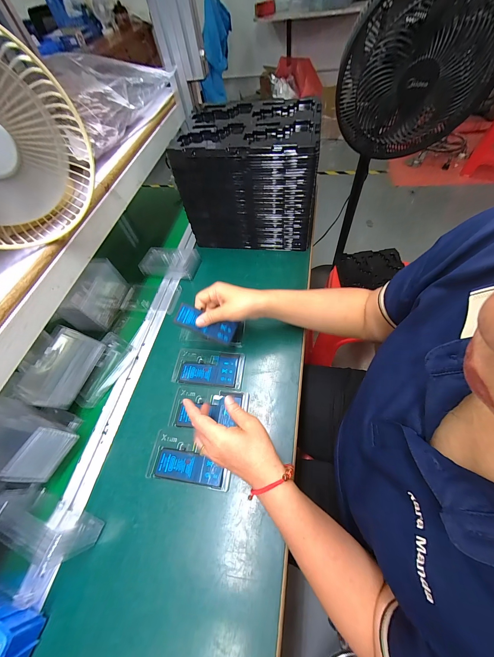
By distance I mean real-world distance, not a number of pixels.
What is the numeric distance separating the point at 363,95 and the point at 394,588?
87.7cm

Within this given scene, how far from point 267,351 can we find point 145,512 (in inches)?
12.34

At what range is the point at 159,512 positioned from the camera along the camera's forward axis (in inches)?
13.82

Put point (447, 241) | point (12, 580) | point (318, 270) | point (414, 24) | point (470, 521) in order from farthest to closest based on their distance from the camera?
point (318, 270) > point (414, 24) > point (12, 580) > point (447, 241) > point (470, 521)

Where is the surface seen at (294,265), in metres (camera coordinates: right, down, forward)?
(0.115, -0.149, 0.591)

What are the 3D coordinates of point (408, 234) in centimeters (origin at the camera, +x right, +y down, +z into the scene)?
(116.8, -67.4, 174.9)

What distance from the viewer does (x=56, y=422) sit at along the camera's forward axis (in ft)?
1.338

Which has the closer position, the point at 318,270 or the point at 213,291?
the point at 213,291

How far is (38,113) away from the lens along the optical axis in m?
0.304

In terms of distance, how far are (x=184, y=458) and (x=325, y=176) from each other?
7.227ft

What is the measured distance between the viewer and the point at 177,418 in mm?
415

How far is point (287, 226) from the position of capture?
0.553 metres

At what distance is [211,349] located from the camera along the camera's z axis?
1.573ft

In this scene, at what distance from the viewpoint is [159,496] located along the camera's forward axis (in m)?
0.361

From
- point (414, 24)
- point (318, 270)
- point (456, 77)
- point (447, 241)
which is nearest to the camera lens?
point (447, 241)

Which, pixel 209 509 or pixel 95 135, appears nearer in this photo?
pixel 209 509

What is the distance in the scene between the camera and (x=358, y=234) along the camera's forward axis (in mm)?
1850

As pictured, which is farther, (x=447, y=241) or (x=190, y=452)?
(x=190, y=452)

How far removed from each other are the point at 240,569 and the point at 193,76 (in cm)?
88.9

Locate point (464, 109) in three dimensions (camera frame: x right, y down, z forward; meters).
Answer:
(0.515, -0.516, 0.578)

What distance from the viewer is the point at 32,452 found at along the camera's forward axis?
0.353 meters

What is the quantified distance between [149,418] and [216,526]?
0.192 m

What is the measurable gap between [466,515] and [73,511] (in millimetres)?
471
